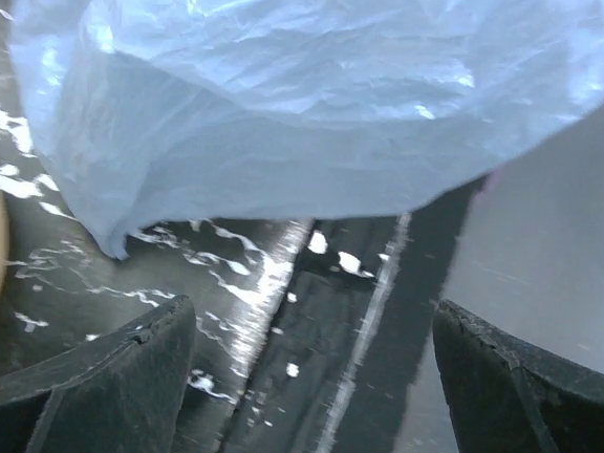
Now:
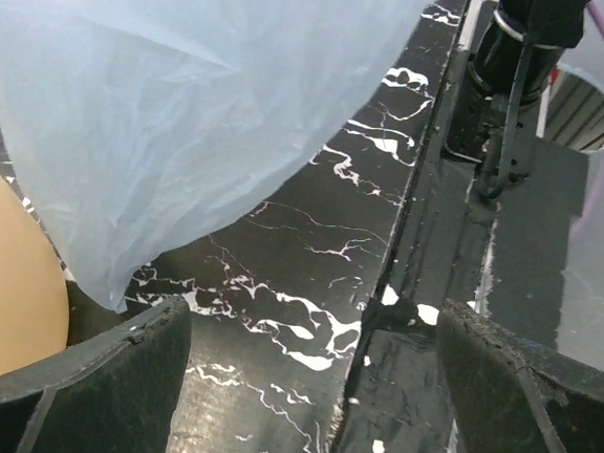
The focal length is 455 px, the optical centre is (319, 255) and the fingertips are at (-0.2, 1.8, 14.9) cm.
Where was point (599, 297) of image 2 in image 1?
[478, 262]
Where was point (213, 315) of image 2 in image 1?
[155, 242]
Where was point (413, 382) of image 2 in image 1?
[327, 318]
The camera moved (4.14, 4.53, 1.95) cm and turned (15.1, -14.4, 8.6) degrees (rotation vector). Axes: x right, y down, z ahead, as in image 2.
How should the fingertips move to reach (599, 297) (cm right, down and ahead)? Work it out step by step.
Same point in image 1: (478, 262)
Lens distortion: small
Corrected for the turn = (478, 262) rotated by (-15.1, 14.4, -8.6) degrees = (640, 357)
Shift in y = 357 − 297 = 60 px
Pixels from centre = 357 − 255 = 102 px
Depth = (focal length × move down − pixels from centre × move ahead) ÷ shift = (455 × 4.53 − 102 × 1.95) ÷ 60 = (2061.15 − 198.9) ÷ 60 = 1862.25 ÷ 60 = 31.0 cm
Right of the camera ≈ 19.3 cm
Down from the camera ≈ 2.9 cm
From the fingertips = (right, down, depth) − fingertips = (19.3, 2.9, 31.0) − (-0.2, 1.8, 14.9) = (19.5, 1.1, 16.1) cm
Between the fingers? no
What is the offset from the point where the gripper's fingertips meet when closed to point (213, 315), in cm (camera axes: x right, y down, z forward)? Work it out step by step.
Same point in image 1: (155, 242)
Lens distortion: small
Corrected for the turn = (155, 242) rotated by (-15.1, 14.4, -8.6) degrees = (282, 377)
Shift in x = 282 − 213 = 69 px
Pixels from centre = 282 − 319 = -37 px
Depth = (focal length × move right − pixels from centre × move ahead) ÷ shift = (455 × 4.14 − (-37) × 1.95) ÷ 69 = (1883.7 − (-72.15)) ÷ 69 = 1955.85 ÷ 69 = 28.3 cm
Right of the camera = (x − centre x) × depth ÷ focal length = (213 − 319) × 28.3 ÷ 455 = -6.6 cm
Down from the camera = (y − centre y) × depth ÷ focal length = (315 − 255) × 28.3 ÷ 455 = 3.7 cm
From the fingertips = (right, down, depth) − fingertips = (-6.6, 3.7, 28.3) − (-0.2, 1.8, 14.9) = (-6.4, 1.9, 13.4) cm
Between the fingers? no
